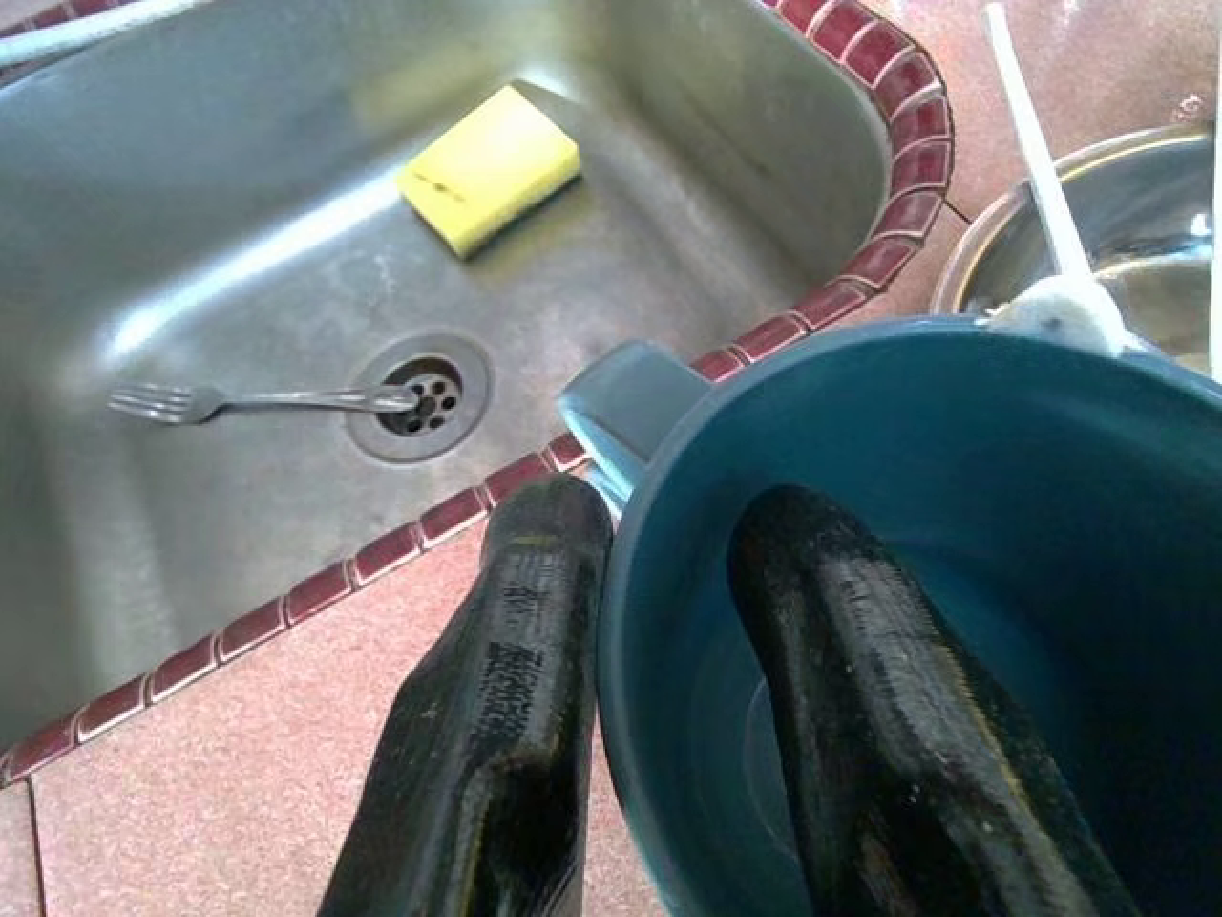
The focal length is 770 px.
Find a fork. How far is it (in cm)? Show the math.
Location: (155, 402)
Edge pixels: (107, 403), (417, 406)
Apparent size = √((417 − 107)² + (406 − 403)²) = 310 px
Actual size ≈ 17.8 cm
Distance = focal length × actual size / apparent size = 770 × 17.8 / 310 = 44.2 cm
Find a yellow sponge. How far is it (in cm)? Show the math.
Location: (503, 157)
Edge pixels: (426, 221), (550, 122)
Apparent size = √((550 − 426)² + (221 − 122)²) = 159 px
Actual size ≈ 9.2 cm
Distance = focal length × actual size / apparent size = 770 × 9.2 / 159 = 44.6 cm
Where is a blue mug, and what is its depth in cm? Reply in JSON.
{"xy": [1051, 469], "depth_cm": 10.3}
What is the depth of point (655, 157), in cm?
42.8
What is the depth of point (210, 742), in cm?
18.2
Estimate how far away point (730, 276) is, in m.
0.398
